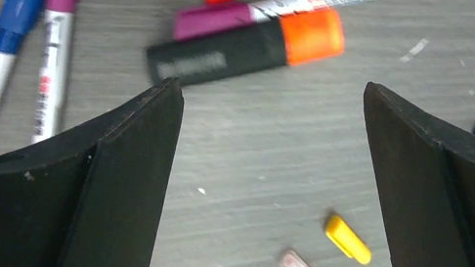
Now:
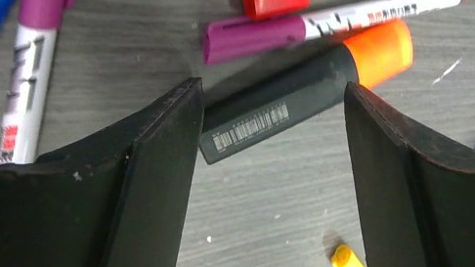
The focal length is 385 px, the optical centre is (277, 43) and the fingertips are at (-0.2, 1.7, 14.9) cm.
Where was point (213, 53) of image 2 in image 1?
[181, 32]
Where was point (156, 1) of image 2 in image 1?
out of view
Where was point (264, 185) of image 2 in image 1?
[245, 146]
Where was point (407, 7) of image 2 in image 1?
out of view
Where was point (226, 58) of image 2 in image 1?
[190, 35]
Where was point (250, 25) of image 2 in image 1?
[207, 11]
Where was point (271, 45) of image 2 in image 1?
[224, 25]
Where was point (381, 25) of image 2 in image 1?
[319, 10]
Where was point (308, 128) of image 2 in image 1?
[276, 97]
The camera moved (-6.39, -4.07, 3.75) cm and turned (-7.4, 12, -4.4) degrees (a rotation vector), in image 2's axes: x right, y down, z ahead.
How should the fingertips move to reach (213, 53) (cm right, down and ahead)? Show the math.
Same point in image 1: (181, 32)
Lens distortion: small
With the camera's turn undone = (181, 32) rotated by (7.4, -12, 4.4) degrees = (90, -33)
Disparity in x = 90 - 213 = -123 px
Pixels from centre = 90 - 277 = -187 px
Depth = (focal length * move right - pixels from centre * move ahead) / disparity = (385 * (-6.39) - (-187) * 3.75) / (-123) = (-2460.15 - (-701.25)) / (-123) = -1758.9 / (-123) = 14.3 cm
Right of the camera = (x - centre x) * depth / focal length = (213 - 277) * 14.3 / 385 = -2.4 cm
Down from the camera = (y - centre y) * depth / focal length = (53 - 43) * 14.3 / 385 = 0.4 cm
Offset = (right, down, depth) - fingertips = (-2.4, 0.4, 14.3) - (-0.2, 1.7, 14.9) = (-2.2, -1.3, -0.6) cm
If I closed now, would that point be between the fingertips? maybe
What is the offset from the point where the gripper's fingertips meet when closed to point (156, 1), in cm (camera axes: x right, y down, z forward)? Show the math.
Same point in image 1: out of view, so can't triangulate
Depth by eye: about 13.3 cm
Right of the camera = (x - centre x) * depth / focal length = (156 - 277) * 13.3 / 385 = -4.2 cm
Down from the camera = (y - centre y) * depth / focal length = (1 - 43) * 13.3 / 385 = -1.5 cm
Offset = (right, down, depth) - fingertips = (-4.2, -1.5, 13.3) - (-0.2, 1.7, 14.9) = (-4.0, -3.2, -1.6) cm
If I closed now, would that point be between the fingertips? no
